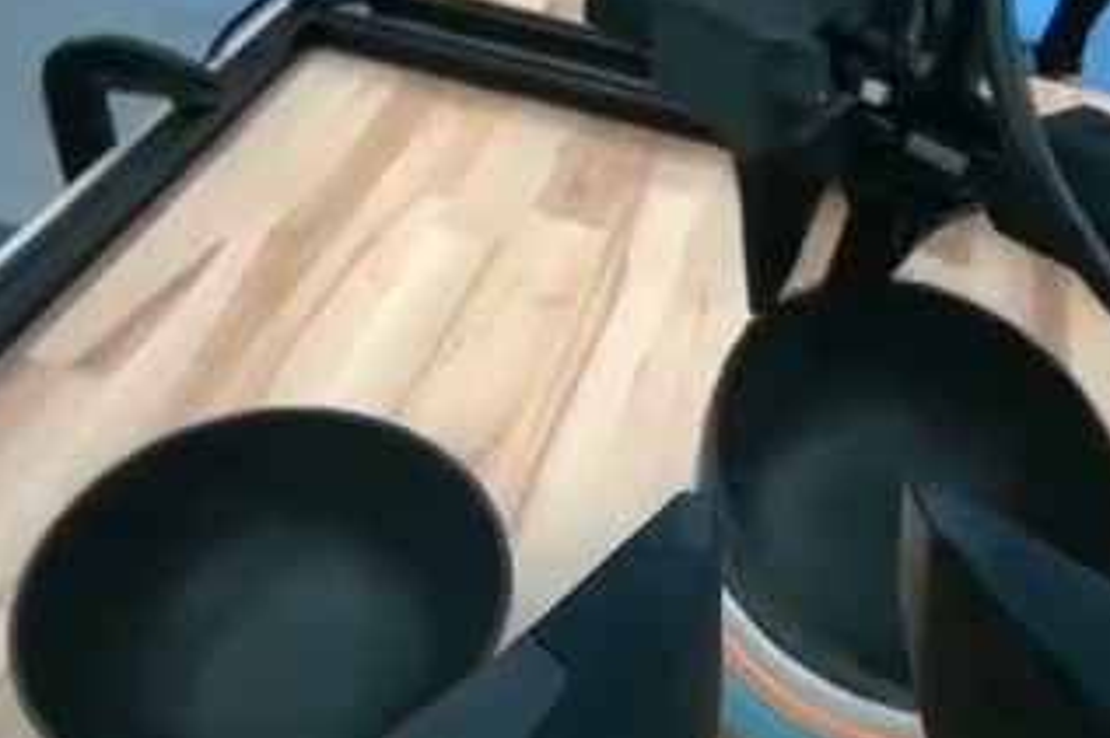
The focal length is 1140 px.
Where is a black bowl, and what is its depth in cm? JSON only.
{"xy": [264, 585], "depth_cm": 41.6}
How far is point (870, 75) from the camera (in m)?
0.28
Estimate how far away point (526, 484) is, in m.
0.50
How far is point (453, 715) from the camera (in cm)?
6.4
